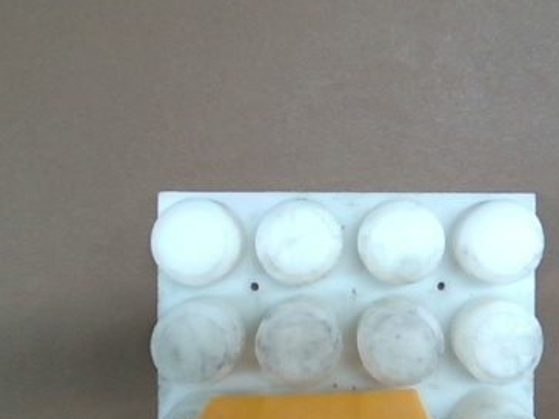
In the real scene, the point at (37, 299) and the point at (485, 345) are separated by 0.149 meters, point to point.
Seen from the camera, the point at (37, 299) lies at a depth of 0.212 meters.
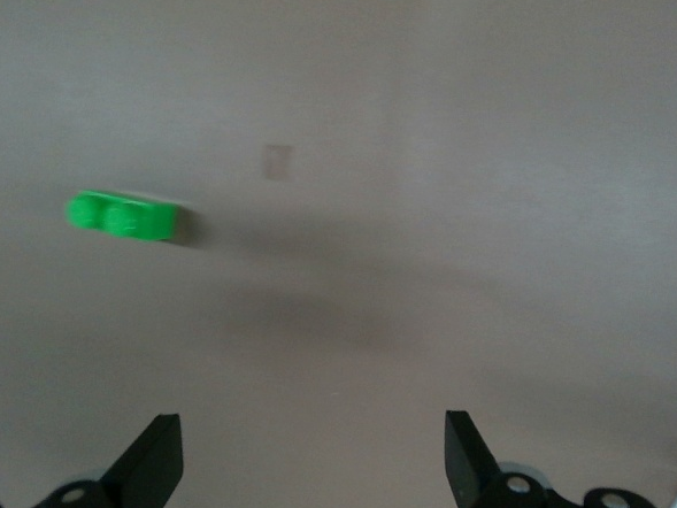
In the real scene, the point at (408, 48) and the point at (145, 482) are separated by 0.329 meters, point to point.
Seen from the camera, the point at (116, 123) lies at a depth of 0.391 meters.
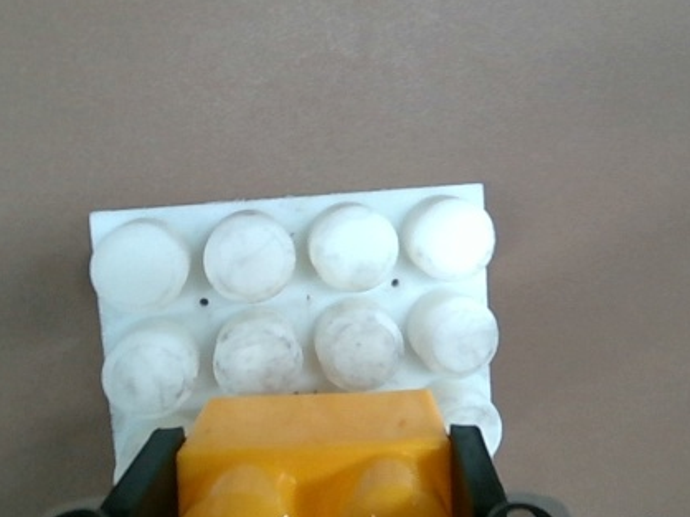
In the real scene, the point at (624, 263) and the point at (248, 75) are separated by 0.150 meters, point to point.
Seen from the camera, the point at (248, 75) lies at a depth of 0.202 meters.
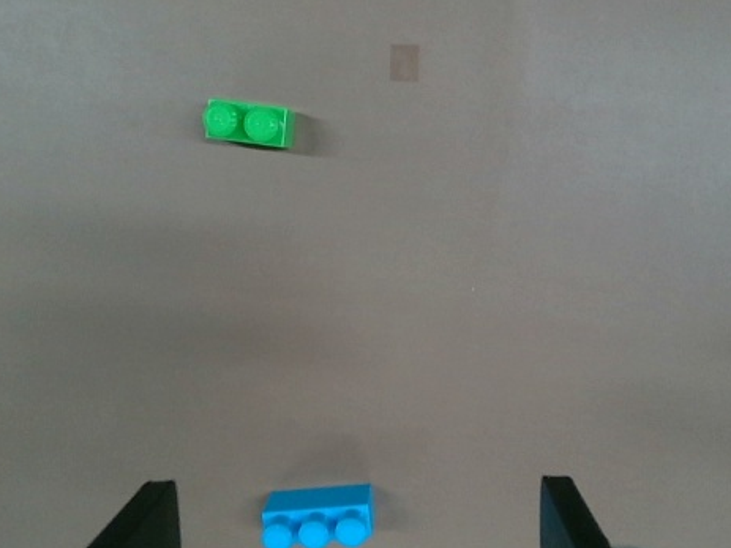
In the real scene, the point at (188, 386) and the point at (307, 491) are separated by 0.147 meters, point to point.
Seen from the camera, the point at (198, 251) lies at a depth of 0.546 meters.
